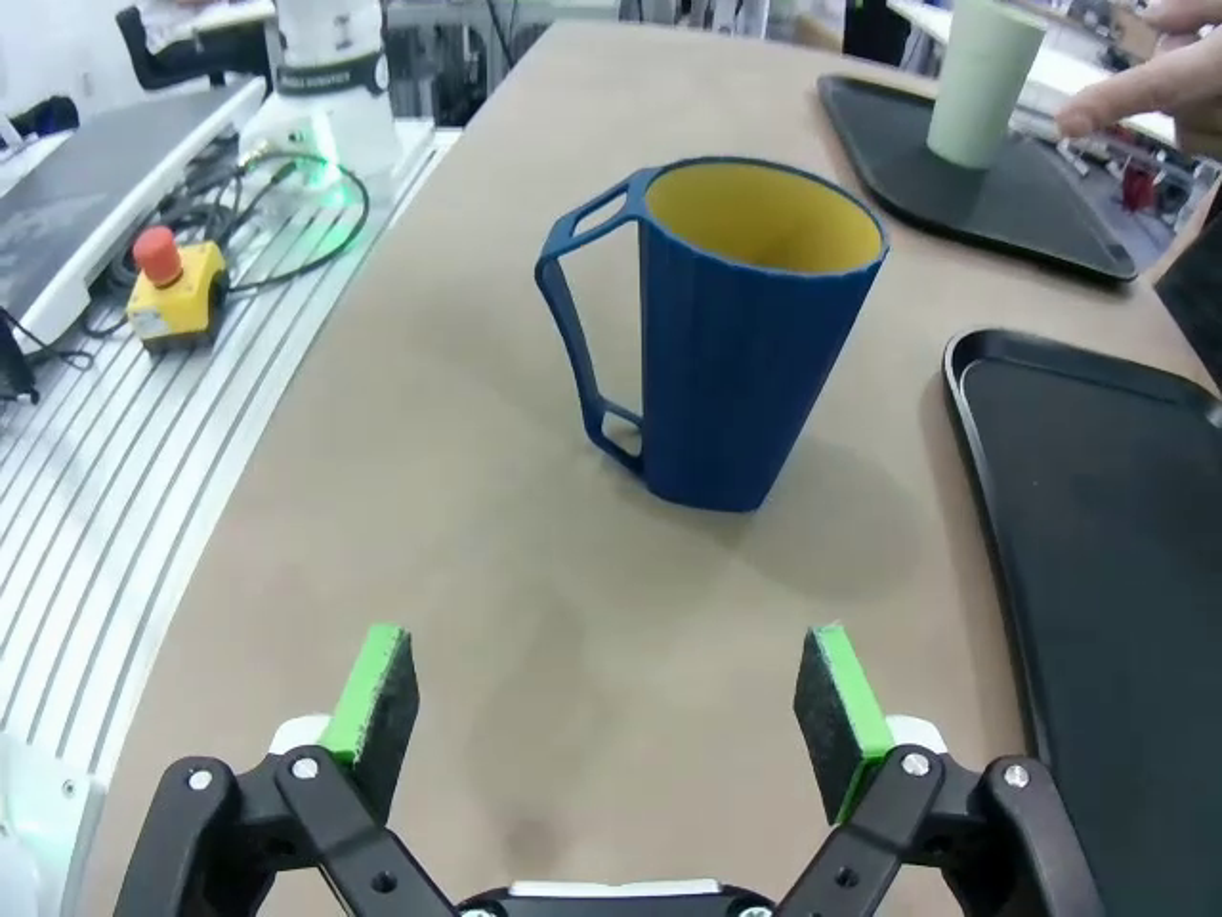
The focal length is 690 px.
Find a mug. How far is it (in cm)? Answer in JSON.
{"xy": [745, 337], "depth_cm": 19.2}
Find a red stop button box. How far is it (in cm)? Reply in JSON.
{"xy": [170, 287], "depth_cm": 48.4}
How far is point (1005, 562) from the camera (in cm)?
24.8
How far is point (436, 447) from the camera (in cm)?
28.4
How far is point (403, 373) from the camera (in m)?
0.313
